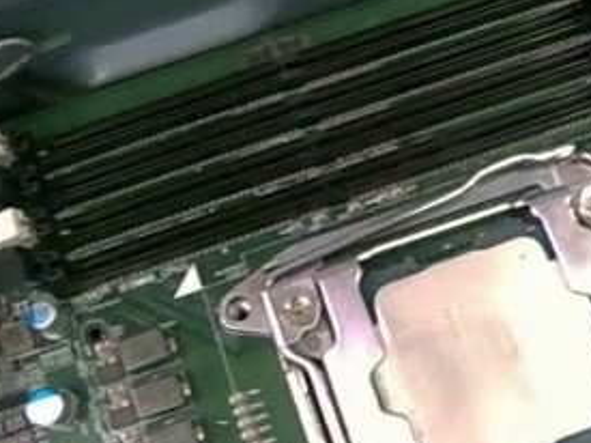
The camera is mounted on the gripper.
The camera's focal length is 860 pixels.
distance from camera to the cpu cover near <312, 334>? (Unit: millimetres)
183 millimetres

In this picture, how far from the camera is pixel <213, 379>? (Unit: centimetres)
18 centimetres

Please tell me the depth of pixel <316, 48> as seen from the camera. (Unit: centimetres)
20 centimetres

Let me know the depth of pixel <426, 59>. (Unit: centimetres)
20 centimetres

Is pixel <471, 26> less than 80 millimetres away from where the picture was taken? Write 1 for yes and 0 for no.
0

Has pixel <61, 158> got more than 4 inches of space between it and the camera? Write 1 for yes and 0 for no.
1

